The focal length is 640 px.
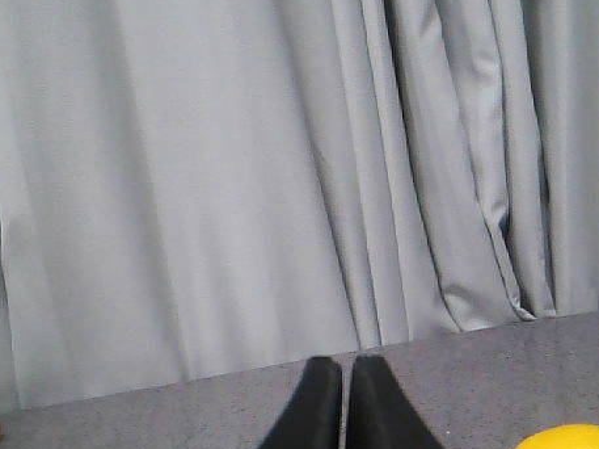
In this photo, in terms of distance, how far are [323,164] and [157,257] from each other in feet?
0.69

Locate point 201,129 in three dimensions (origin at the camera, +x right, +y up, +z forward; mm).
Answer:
(-106, 103, 710)

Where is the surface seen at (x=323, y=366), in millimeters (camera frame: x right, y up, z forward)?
(4, -24, 108)

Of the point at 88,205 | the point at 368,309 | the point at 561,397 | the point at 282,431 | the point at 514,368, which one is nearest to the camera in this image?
the point at 282,431

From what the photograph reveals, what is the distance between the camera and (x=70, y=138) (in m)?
0.67

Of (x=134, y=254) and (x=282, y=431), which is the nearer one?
(x=282, y=431)

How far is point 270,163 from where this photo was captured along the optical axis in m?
0.69

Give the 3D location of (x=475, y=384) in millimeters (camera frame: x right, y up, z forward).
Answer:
(171, -155, 621)

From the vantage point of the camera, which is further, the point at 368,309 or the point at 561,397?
the point at 368,309

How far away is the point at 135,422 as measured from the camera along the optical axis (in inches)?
26.29

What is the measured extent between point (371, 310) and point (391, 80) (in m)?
0.26

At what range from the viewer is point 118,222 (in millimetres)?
702

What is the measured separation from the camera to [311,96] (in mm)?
706

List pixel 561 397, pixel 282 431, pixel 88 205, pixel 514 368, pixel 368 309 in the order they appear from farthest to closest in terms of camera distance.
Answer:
pixel 368 309, pixel 88 205, pixel 514 368, pixel 561 397, pixel 282 431

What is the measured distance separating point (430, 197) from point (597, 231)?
21.0cm

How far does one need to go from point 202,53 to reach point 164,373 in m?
0.35

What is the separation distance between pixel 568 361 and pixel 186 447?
0.38 m

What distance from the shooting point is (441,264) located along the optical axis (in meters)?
0.73

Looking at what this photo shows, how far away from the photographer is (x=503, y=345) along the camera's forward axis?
0.69 m

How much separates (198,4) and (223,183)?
0.18m

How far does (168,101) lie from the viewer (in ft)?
2.34

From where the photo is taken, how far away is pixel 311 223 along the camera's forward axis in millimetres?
707

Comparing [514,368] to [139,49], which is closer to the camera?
[514,368]
